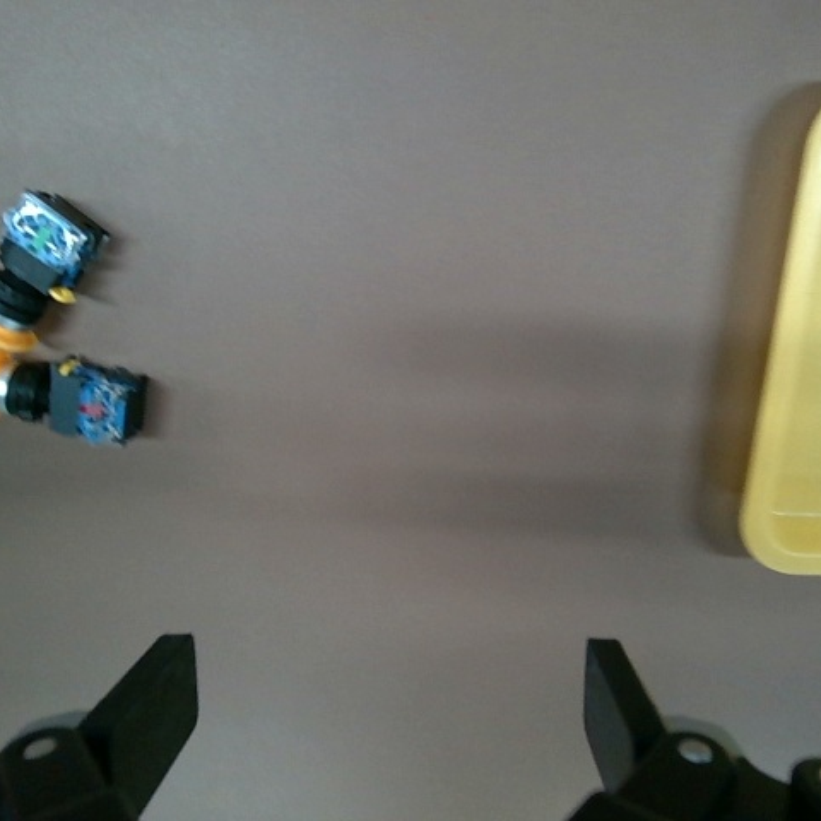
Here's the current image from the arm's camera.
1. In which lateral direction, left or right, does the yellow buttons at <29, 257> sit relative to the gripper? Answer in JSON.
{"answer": "left"}
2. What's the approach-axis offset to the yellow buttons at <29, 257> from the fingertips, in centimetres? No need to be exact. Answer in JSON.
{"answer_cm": 17}
